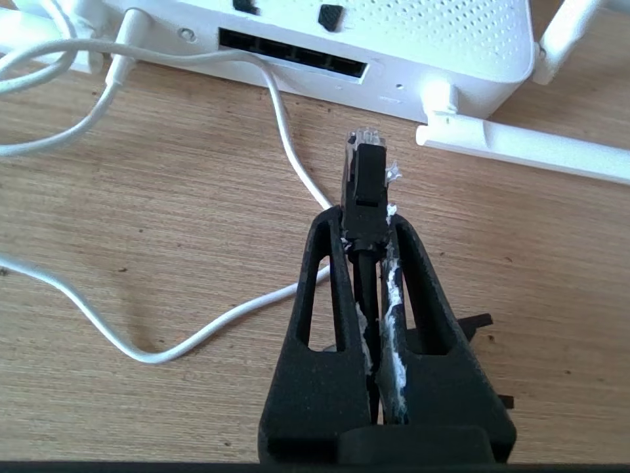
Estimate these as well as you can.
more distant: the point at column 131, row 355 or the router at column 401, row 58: The router at column 401, row 58
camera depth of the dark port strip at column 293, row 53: 16 cm
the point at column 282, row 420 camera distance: 7 cm
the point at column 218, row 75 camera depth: 17 cm
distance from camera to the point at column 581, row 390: 16 cm
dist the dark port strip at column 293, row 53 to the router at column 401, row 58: 4 cm
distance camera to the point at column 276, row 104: 17 cm
